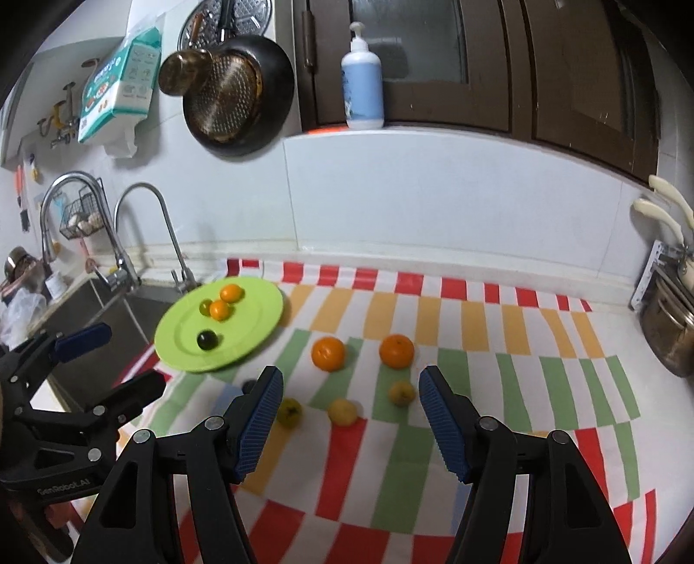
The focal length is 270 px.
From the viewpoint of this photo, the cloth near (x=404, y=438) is 22.8 centimeters away.
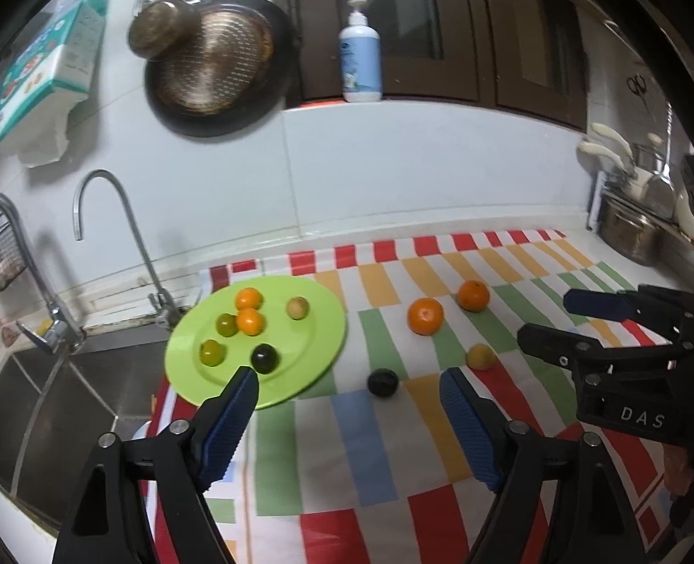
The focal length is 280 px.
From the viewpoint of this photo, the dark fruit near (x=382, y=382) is 22.7 centimeters away.
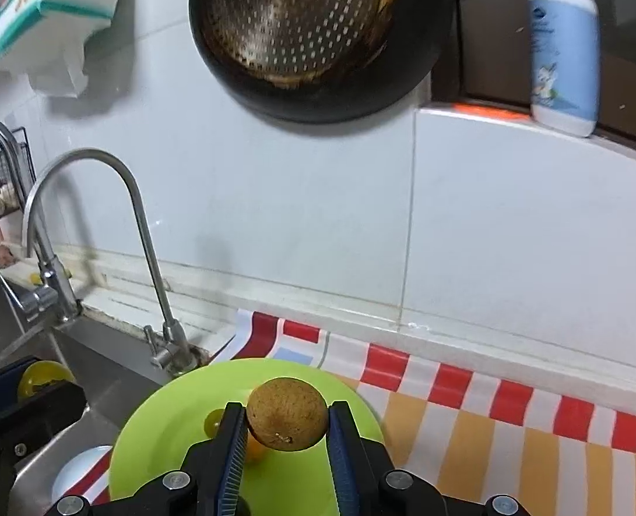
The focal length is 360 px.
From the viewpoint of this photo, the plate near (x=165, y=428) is 26.2 centimeters away.
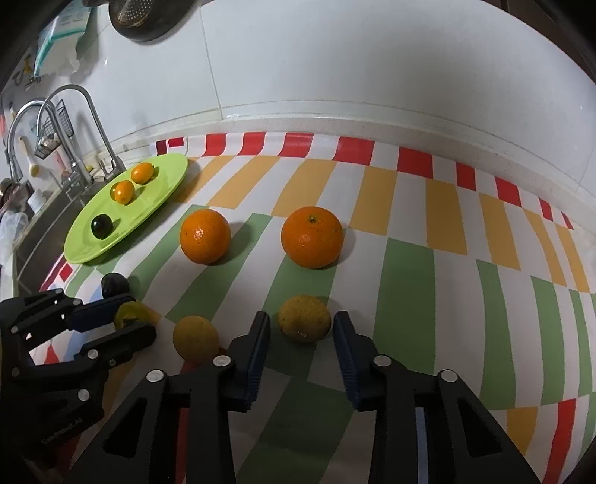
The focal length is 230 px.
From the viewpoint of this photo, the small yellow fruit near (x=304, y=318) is 10.9 centimeters away.
